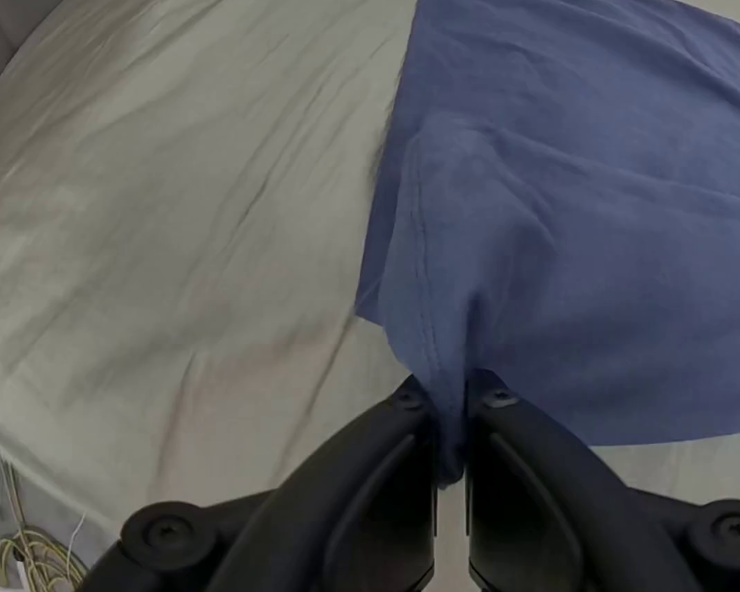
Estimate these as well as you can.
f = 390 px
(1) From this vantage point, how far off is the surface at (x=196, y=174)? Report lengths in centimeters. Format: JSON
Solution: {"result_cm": 19.9}
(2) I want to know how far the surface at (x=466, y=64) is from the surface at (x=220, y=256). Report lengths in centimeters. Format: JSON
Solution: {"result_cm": 18.2}
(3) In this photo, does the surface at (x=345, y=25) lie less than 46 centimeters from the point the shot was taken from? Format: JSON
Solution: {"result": true}
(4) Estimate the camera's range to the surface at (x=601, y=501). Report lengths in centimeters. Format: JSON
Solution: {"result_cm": 5.4}
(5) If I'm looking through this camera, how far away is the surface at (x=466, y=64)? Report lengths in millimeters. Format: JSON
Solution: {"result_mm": 208}
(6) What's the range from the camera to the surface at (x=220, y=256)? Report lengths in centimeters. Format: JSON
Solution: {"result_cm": 18.3}
